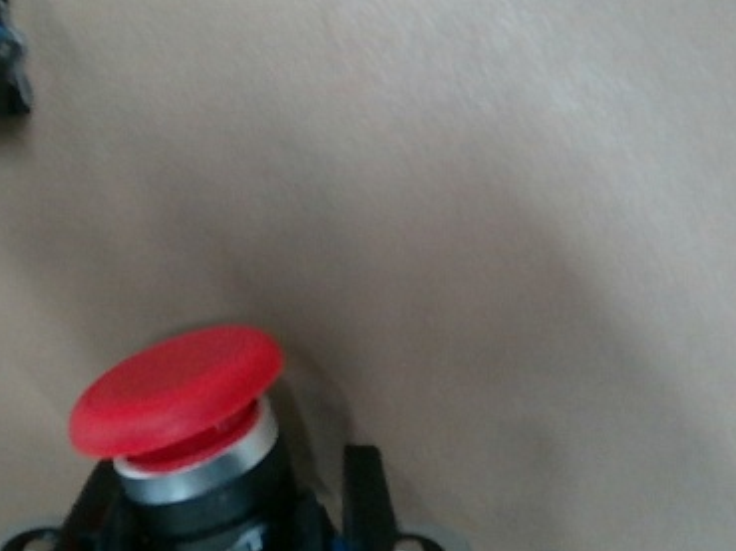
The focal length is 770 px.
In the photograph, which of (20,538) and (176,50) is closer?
(20,538)

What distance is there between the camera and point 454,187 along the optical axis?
0.154 metres

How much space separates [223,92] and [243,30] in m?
0.013

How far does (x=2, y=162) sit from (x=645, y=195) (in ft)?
0.435

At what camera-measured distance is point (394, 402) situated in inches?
6.38

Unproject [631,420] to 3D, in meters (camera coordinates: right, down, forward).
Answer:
(0.052, 0.028, 0.159)

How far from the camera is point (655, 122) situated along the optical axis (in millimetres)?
149

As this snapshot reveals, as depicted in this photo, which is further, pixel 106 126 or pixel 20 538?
pixel 106 126

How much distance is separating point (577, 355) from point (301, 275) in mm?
57

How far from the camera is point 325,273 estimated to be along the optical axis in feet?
0.520

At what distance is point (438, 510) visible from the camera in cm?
16.5

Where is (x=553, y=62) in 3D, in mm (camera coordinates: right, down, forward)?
(36, -41, 148)

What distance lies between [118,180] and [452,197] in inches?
2.74

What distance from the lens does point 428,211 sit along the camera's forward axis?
15.5 centimetres

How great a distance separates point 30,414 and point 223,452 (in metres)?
0.064

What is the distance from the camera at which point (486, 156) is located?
0.499 ft

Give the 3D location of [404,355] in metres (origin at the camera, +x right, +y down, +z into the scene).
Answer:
(0.007, 0.016, 0.160)

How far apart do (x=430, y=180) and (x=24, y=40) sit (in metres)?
0.090

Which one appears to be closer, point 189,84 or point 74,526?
point 74,526

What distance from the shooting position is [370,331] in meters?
0.160

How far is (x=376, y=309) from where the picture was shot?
15.9 centimetres
